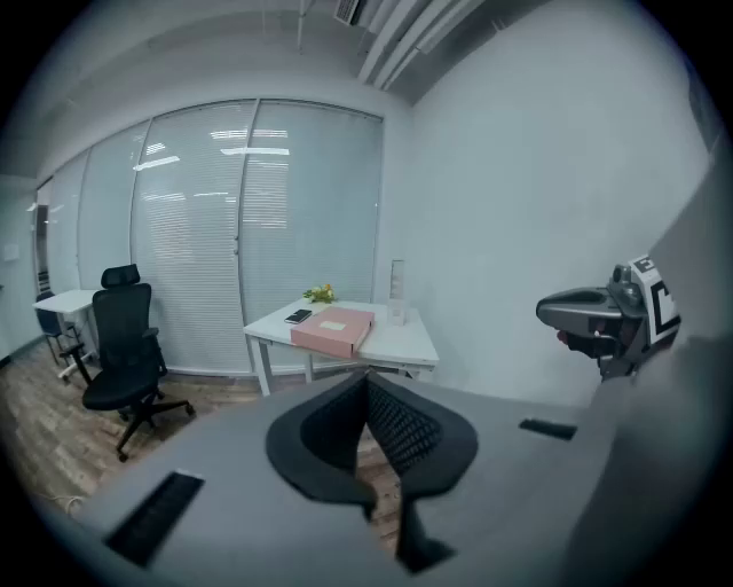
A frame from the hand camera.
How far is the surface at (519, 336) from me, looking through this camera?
Around 58.4 cm.
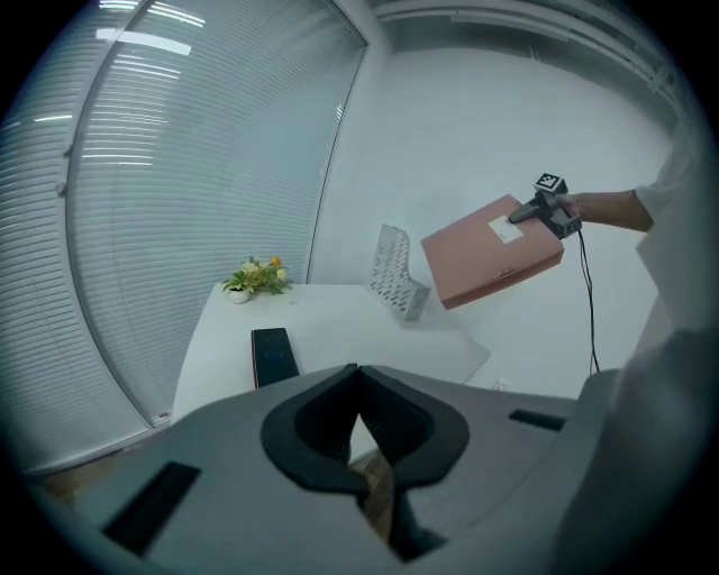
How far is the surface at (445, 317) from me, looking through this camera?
Around 91.8 cm.
